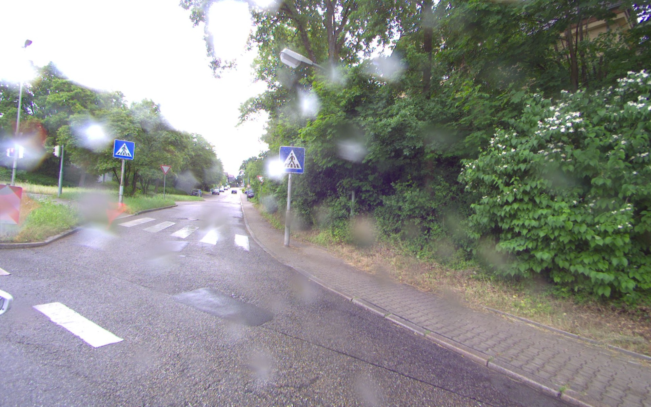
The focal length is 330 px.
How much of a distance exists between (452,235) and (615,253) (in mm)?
3731

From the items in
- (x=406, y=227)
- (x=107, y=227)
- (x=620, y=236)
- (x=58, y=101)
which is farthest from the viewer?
(x=58, y=101)

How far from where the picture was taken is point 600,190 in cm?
505

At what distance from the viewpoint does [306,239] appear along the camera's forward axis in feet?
40.2

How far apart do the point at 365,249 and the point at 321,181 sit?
3.45 meters

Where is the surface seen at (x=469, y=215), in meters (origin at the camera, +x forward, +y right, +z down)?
(8.25, 3.52, 0.06)

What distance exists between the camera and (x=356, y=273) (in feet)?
25.7

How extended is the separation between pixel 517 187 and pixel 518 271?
5.88ft

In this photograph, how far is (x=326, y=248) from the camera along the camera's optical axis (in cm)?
1063

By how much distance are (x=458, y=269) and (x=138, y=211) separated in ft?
49.3

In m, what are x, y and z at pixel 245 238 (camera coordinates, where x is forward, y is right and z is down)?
(12.46, -3.03, 0.94)

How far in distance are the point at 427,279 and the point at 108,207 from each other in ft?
52.4

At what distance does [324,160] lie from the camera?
9.98m

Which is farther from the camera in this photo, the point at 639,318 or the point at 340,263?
the point at 340,263

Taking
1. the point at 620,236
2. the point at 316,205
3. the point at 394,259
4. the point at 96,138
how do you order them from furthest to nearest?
the point at 96,138 > the point at 316,205 > the point at 394,259 > the point at 620,236

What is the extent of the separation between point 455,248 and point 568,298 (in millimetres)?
2738

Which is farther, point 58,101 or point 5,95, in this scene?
point 5,95

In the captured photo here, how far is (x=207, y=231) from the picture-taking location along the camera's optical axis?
509 inches

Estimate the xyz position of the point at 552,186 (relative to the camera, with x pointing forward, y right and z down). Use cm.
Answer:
(543, 365, -41)

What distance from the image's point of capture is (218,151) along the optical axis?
72819 millimetres

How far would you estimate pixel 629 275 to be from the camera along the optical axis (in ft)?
16.8

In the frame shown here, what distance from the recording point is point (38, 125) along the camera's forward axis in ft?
118

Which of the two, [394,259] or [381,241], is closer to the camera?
[394,259]
